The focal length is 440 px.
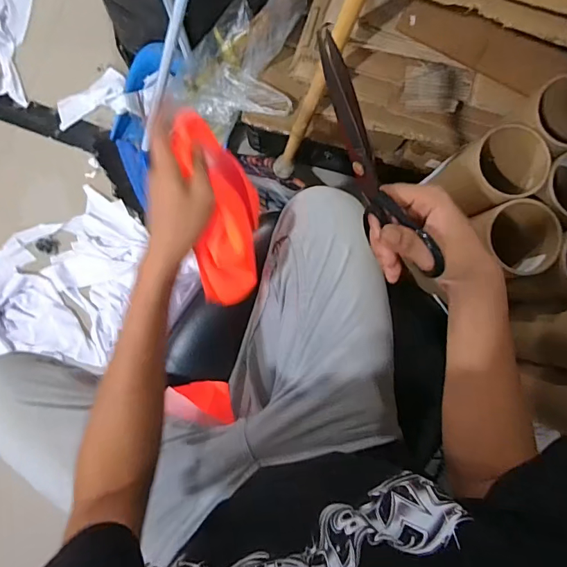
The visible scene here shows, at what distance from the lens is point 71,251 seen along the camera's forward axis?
41.32 inches

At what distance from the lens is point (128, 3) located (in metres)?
0.922

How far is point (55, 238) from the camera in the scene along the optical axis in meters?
1.050

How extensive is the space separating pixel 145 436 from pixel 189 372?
0.270m

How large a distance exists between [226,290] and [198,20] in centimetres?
66.4

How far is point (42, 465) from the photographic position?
561 mm

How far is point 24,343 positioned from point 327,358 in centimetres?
83.6

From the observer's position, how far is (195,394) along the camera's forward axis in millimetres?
672

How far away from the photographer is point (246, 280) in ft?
1.592

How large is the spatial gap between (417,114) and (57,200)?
2.793 feet

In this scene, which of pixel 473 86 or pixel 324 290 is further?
pixel 473 86

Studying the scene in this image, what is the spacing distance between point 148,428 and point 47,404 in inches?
9.65

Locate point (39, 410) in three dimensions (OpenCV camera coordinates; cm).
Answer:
(-32.2, 16.7, 57.5)

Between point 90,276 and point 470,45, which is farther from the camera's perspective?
point 90,276

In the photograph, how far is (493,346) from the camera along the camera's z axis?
41.0 cm

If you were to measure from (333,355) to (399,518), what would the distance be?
249mm

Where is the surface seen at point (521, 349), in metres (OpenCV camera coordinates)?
(0.296, 0.081, 0.541)

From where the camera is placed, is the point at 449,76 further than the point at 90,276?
No

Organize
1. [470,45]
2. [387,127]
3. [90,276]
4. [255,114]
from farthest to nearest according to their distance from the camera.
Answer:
[90,276]
[255,114]
[387,127]
[470,45]

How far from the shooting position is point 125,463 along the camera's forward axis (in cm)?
40.0

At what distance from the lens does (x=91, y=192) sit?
1.064m

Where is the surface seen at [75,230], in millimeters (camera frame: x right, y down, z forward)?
(-505, -128, 1055)

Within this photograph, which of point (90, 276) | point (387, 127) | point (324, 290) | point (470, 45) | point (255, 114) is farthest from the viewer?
point (90, 276)
